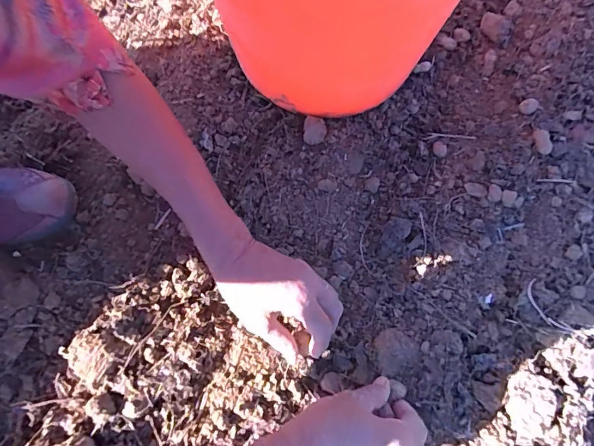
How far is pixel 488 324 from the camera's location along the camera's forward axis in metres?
0.400

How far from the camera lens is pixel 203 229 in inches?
14.28

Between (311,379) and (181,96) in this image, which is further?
(181,96)

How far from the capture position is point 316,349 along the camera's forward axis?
0.382 meters

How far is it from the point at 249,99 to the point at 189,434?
36.0cm

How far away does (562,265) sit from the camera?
1.342 ft

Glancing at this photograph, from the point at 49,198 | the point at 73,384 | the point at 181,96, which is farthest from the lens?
the point at 181,96

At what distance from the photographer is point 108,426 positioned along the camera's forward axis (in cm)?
37.0

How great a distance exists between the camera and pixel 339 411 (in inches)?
12.56

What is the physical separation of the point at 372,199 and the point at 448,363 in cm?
18.5

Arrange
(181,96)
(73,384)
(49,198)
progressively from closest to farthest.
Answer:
(73,384), (49,198), (181,96)

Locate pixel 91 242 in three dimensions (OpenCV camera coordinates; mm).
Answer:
(-217, 20, 438)

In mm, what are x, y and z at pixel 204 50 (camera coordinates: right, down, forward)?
(-116, -217, 501)

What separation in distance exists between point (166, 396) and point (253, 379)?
0.079m

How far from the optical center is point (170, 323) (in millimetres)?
410

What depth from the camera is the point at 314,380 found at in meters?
0.397

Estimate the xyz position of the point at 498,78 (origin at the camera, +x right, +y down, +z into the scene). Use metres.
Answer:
(0.258, -0.184, 0.503)

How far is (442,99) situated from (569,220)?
0.205m

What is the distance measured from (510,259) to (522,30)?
1.018 ft

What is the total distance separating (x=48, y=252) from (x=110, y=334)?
0.423ft

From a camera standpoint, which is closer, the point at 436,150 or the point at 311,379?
the point at 311,379

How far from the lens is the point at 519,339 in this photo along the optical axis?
39.6 centimetres
